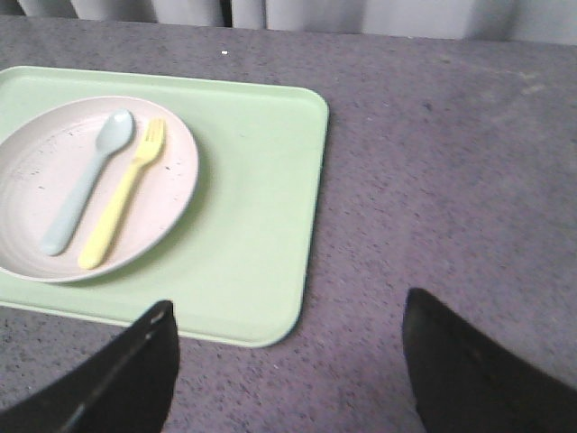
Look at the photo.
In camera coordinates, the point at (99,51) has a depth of 544 mm.
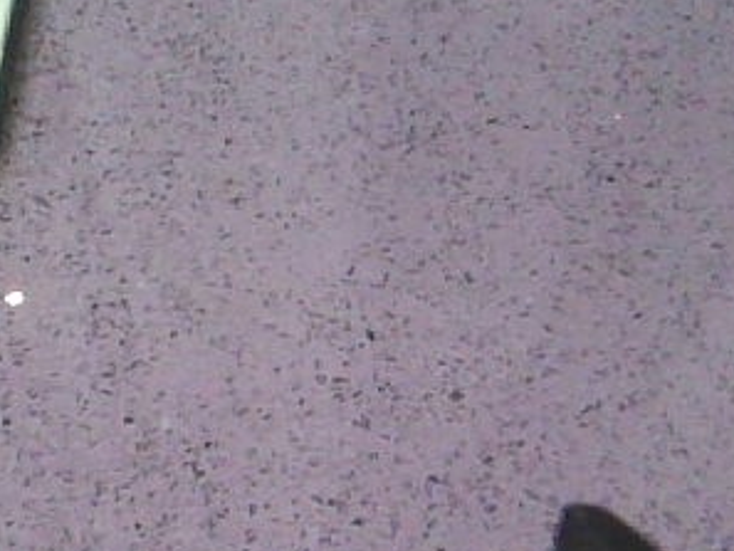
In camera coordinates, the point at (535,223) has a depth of 344 mm.
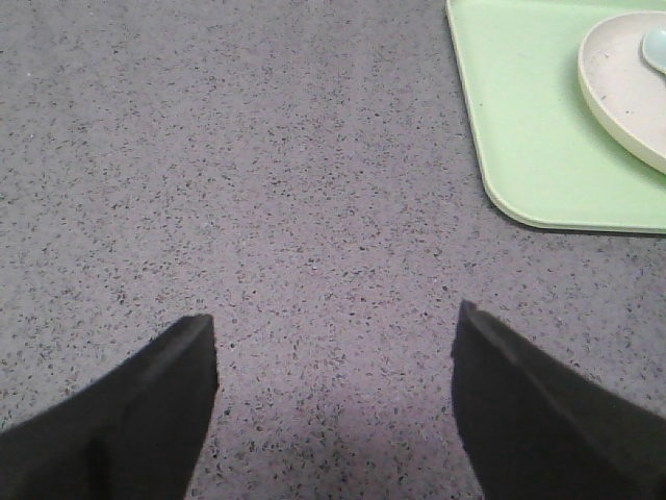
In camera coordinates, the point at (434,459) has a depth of 237 mm.
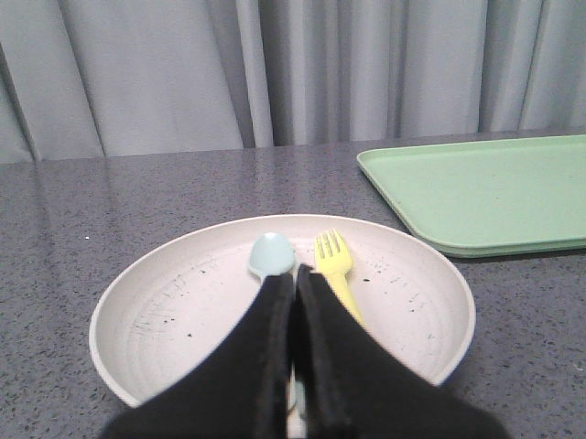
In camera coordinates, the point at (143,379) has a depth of 215 mm.
